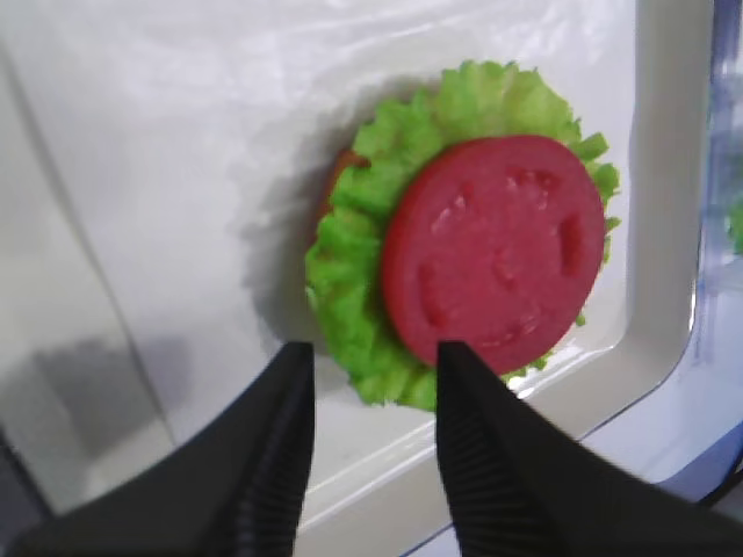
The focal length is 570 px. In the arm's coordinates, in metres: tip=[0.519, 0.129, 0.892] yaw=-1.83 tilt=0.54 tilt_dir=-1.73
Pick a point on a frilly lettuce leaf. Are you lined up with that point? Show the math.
Frilly lettuce leaf: at (489, 99)
Going straight down, the gripper lands at: (266, 288)
Error right in the image: about 0.063 m
Error up in the image: about 0.054 m
Image right, in the arm's axes = (cos(yaw), sin(yaw)) = (cos(-1.83), sin(-1.83)) = (-0.256, -0.967)
Image up, in the arm's axes = (-sin(yaw), cos(yaw)) = (0.967, -0.256)
Move = error right * image right + error up * image up = 0.063 * (-0.256, -0.967) + 0.054 * (0.967, -0.256) = (0.036, -0.075) m
Goal = tip + move = (0.519, 0.129) + (0.036, -0.075) = (0.555, 0.054) m
Length of the move = sqrt(0.036^2 + (-0.075)^2) = 0.083 m
Lined up (within 0.02 m)? 0.083 >= 0.02, so no
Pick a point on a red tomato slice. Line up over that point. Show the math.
Red tomato slice: at (493, 243)
Going straight down, the gripper lands at: (266, 288)
Error right in the image: about 0.062 m
Error up in the image: about 0.012 m
Image right, in the arm's axes = (cos(yaw), sin(yaw)) = (cos(-1.83), sin(-1.83)) = (-0.256, -0.967)
Image up, in the arm's axes = (-sin(yaw), cos(yaw)) = (0.967, -0.256)
Move = error right * image right + error up * image up = 0.062 * (-0.256, -0.967) + 0.012 * (0.967, -0.256) = (-0.004, -0.063) m
Goal = tip + move = (0.519, 0.129) + (-0.004, -0.063) = (0.515, 0.066) m
Length of the move = sqrt((-0.004)^2 + (-0.063)^2) = 0.063 m
Already lined up (within 0.02 m)? 0.063 >= 0.02, so no
